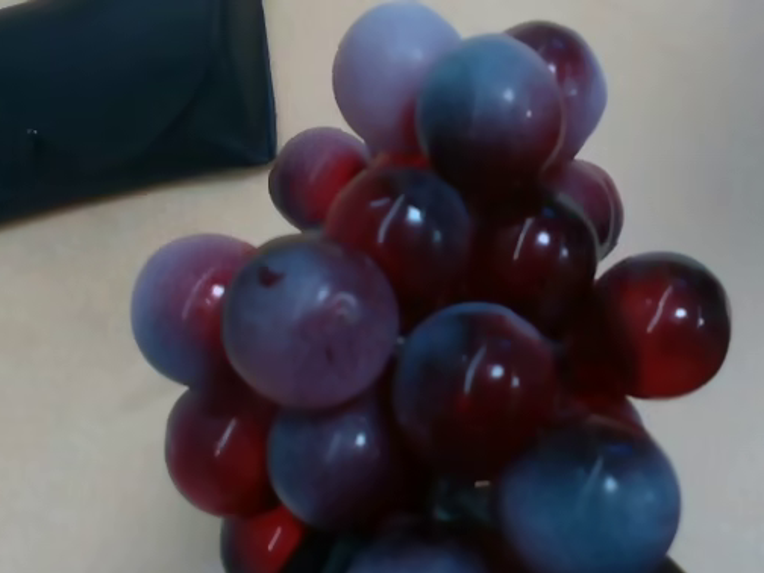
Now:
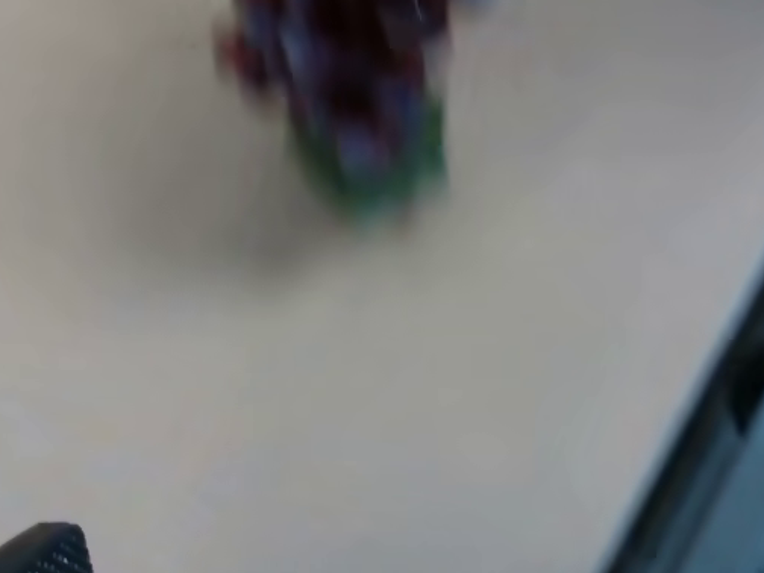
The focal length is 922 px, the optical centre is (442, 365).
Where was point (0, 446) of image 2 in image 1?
out of view
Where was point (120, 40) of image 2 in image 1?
[95, 403]
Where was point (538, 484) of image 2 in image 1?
out of view
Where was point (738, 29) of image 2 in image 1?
out of view
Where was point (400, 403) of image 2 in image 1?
out of view
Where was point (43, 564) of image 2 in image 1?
on the gripper
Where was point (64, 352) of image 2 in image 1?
out of view
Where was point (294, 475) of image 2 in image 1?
out of view
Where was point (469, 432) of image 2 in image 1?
out of view
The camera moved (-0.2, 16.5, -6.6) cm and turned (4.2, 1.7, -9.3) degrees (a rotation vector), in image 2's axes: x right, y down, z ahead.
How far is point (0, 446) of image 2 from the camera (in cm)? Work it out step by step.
Same point in image 1: out of view, so can't triangulate
Depth ≈ 40.2 cm
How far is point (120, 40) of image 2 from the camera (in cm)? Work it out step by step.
Same point in image 1: (95, 403)
Lens distortion: small
Corrected for the turn = (95, 403) rotated by (-4.2, -1.7, 9.3) degrees = (55, 412)
Shift in y = 412 - 40 = 372 px
Pixels from centre = 412 - 365 = 47 px
Depth = (focal length · move down - pixels from centre · move ahead) / shift = (922 · 16.5 - 47 · (-6.6)) / 372 = (15213 - (-310.2)) / 372 = 15523.2 / 372 = 41.7 cm
